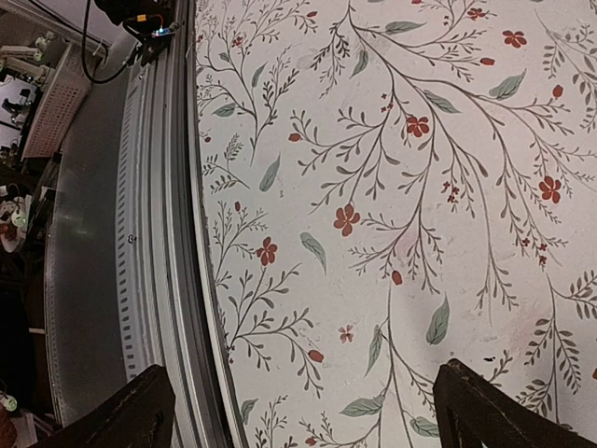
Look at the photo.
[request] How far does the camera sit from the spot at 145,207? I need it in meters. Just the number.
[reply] 0.328
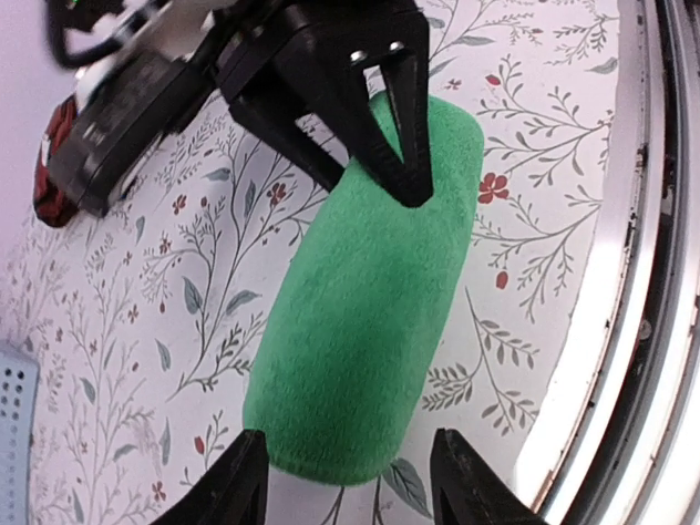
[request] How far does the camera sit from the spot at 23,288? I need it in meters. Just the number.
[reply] 0.374
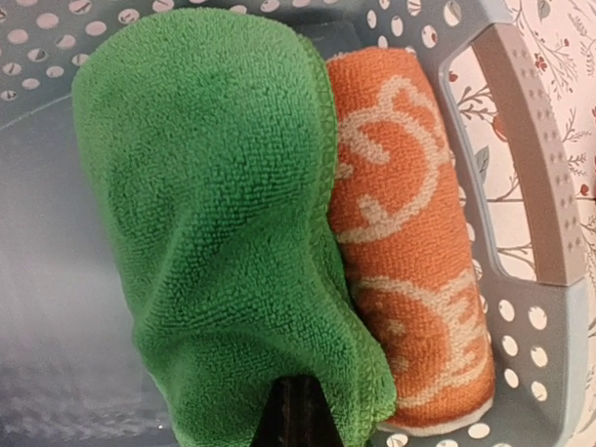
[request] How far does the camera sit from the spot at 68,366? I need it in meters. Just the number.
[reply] 0.132
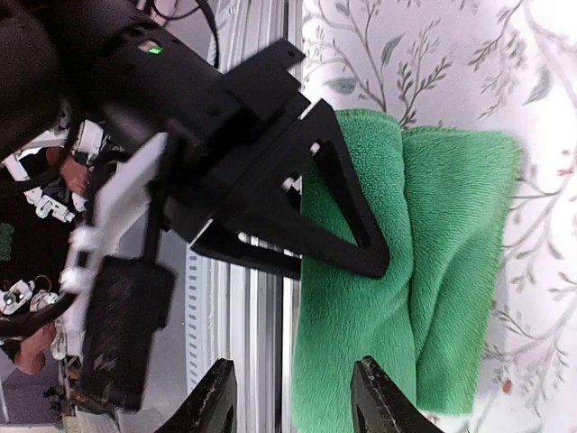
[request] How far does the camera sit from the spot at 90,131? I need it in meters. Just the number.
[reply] 0.792
